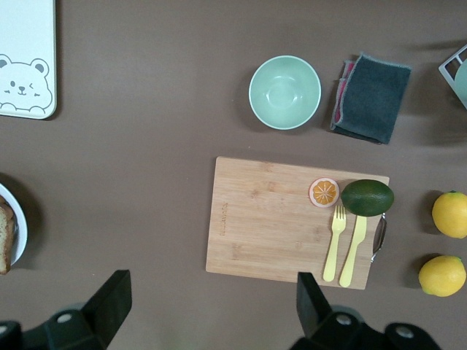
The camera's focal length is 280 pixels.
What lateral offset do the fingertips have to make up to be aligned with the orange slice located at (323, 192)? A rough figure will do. right by 18 centimetres
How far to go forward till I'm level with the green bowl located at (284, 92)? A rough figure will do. 36 centimetres
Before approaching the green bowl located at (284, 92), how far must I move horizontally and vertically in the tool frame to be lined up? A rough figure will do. right by 10 centimetres, then up by 17 centimetres
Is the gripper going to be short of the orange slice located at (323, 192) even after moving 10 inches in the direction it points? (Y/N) Y
